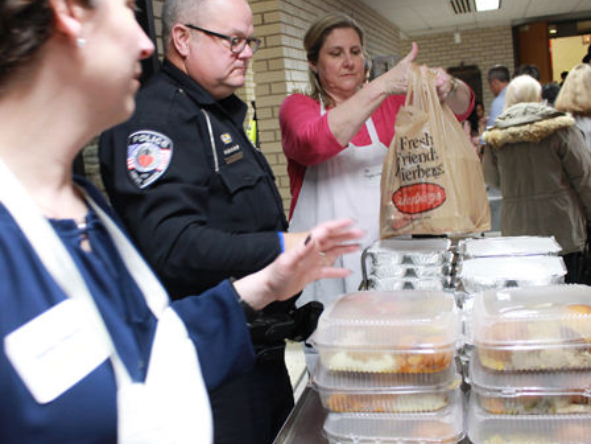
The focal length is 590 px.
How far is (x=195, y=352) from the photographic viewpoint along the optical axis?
3.45 ft

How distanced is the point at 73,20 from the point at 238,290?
1.95 feet

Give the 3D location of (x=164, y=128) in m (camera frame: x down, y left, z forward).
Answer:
(-0.24, 0.34, 1.51)

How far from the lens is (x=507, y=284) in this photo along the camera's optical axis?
1.58m

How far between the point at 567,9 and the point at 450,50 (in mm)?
2535

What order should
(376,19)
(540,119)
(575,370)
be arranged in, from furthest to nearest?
1. (376,19)
2. (540,119)
3. (575,370)

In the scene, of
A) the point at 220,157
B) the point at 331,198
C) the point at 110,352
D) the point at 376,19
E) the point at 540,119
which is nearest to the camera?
the point at 110,352

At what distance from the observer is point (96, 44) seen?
2.77ft

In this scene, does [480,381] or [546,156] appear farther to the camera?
[546,156]

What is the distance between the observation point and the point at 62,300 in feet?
2.53

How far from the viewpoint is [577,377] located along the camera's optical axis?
120 centimetres

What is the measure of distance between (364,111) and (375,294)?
0.78 m

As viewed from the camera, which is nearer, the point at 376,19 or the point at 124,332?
the point at 124,332

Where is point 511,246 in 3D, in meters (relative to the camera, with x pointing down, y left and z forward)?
(0.08, -0.68, 1.88)

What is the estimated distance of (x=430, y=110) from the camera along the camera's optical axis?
1921 mm

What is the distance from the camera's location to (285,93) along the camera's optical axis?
16.6 feet

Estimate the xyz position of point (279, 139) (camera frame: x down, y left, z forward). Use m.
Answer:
(-0.73, 0.15, 5.21)

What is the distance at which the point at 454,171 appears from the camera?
1.89m

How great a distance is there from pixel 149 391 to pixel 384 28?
9951 mm

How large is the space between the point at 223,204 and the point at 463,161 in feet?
2.68

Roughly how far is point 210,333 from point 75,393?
1.37ft

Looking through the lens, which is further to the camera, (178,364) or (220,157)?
(220,157)

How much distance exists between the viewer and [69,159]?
90 centimetres
